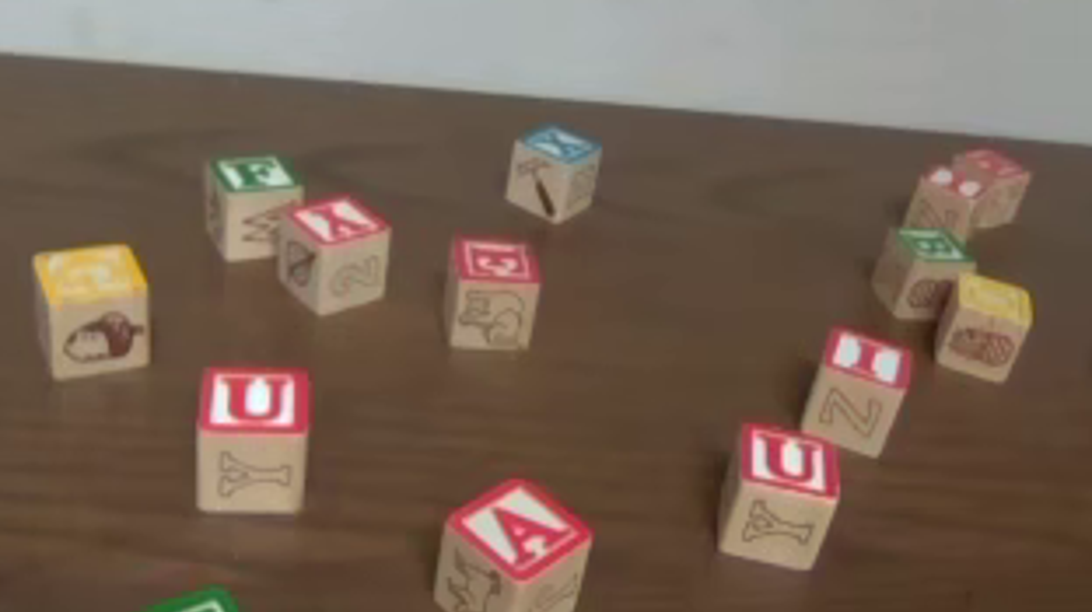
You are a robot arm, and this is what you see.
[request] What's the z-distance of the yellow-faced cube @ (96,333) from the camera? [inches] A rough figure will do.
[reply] Close to 14 inches.
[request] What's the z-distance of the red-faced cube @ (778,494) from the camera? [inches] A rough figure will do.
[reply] Close to 13 inches.
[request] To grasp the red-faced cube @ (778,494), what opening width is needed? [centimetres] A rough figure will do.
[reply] Just about 3 centimetres.
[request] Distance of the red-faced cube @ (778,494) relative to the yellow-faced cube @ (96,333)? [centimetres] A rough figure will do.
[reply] Straight line: 22 centimetres.
